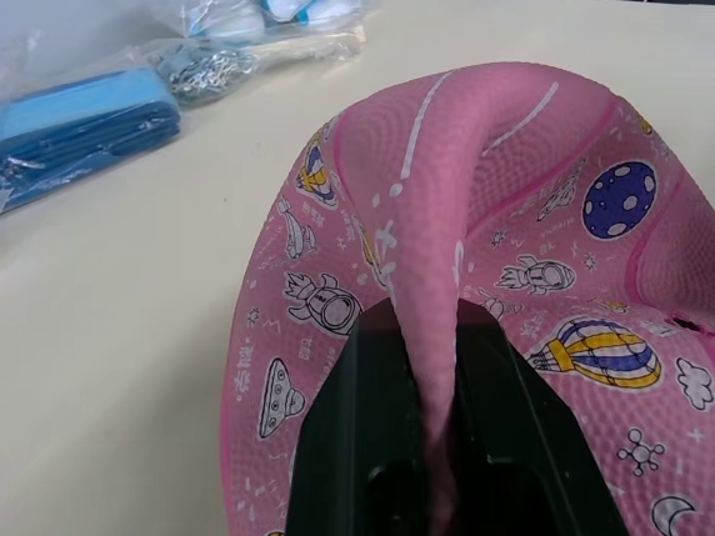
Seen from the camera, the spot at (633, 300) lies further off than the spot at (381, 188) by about 0.06m.
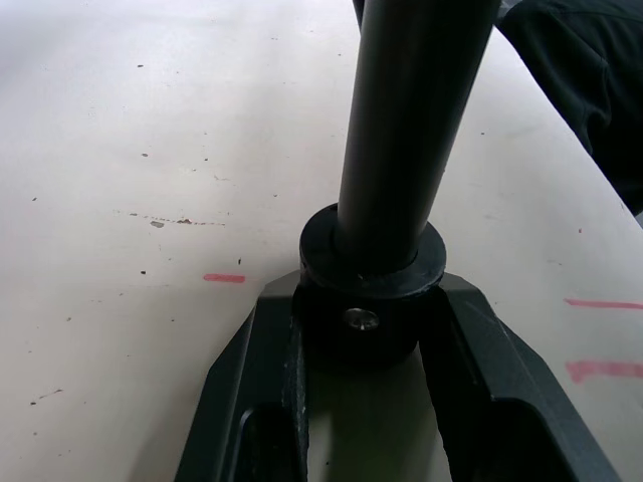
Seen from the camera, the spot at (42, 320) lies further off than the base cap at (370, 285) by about 0.03m.
